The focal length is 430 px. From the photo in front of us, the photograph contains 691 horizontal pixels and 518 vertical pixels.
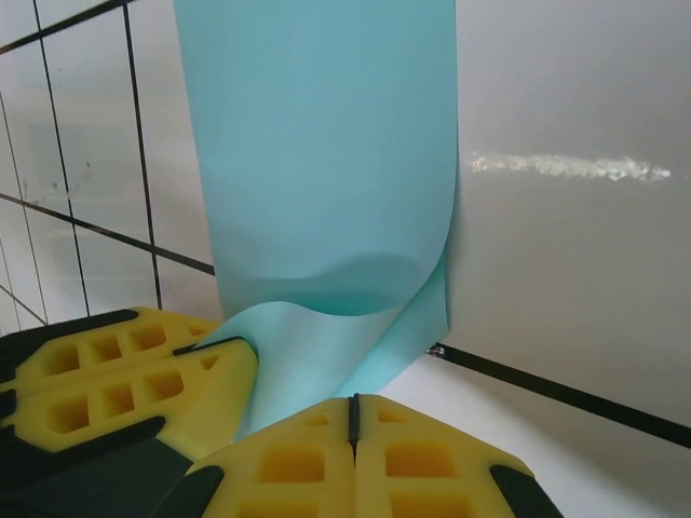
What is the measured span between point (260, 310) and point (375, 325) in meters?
0.04

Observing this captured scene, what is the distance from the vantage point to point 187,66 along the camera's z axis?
5.75 inches

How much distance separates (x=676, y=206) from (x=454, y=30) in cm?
5.2

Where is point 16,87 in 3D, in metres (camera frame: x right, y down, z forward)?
(-0.207, -0.111, 0.267)

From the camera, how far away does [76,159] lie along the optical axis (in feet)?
0.75

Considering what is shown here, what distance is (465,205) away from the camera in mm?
92

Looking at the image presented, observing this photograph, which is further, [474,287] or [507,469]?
[474,287]

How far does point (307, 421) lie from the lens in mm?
78

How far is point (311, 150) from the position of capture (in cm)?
11.7

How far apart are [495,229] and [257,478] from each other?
0.212 feet

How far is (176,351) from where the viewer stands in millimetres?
132

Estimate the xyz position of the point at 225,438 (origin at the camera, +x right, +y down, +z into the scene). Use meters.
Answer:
(-0.037, 0.054, 0.130)

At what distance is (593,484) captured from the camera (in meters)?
0.09

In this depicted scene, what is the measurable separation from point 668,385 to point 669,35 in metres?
0.06

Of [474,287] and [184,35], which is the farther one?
[184,35]

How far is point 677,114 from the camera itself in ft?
0.22

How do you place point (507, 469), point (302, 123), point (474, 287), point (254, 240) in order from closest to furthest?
point (507, 469) < point (474, 287) < point (302, 123) < point (254, 240)

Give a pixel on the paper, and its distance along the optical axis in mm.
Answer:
(324, 140), 114 mm
